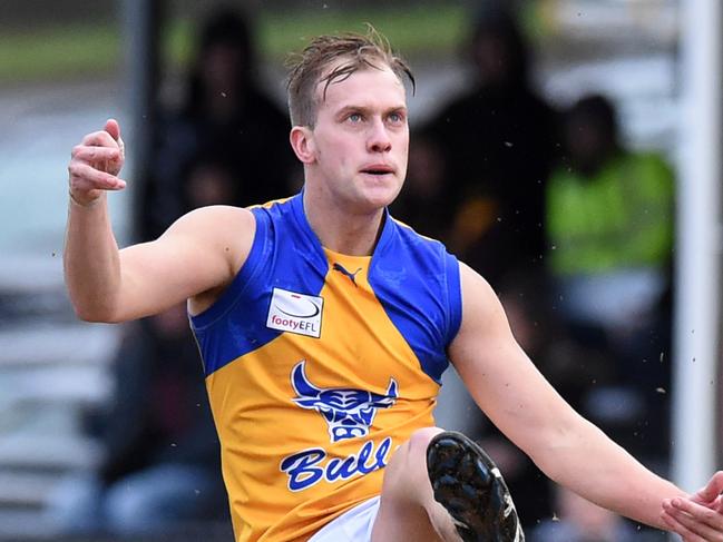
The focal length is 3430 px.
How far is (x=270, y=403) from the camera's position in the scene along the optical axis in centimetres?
939

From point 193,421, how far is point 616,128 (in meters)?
2.72

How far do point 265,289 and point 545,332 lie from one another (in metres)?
7.16

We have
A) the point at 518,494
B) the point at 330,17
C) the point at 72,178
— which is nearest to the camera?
the point at 72,178

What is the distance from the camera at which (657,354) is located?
17172 mm

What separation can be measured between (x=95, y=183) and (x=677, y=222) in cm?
887

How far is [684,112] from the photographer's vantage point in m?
16.4

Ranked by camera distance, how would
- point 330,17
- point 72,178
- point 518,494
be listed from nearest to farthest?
point 72,178 < point 518,494 < point 330,17

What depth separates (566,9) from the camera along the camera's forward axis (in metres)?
18.7

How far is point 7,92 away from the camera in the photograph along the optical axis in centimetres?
2264

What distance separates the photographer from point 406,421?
9594 millimetres

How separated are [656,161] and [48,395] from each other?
4.45 metres

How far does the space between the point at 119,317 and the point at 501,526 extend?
1.12 meters

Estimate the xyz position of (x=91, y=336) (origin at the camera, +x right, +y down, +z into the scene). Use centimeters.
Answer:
(-164, 40, 2091)

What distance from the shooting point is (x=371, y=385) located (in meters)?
9.45

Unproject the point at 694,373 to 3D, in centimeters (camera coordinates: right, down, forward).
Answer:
(158, 48, 1622)

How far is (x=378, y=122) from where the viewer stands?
30.2ft

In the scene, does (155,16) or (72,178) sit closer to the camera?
(72,178)

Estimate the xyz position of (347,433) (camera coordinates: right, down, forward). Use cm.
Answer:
(-4, 45, 941)

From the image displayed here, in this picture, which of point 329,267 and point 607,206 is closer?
point 329,267

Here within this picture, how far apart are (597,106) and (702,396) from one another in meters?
1.77

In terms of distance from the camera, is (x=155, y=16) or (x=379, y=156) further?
(x=155, y=16)

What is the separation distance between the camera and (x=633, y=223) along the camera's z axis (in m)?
17.2
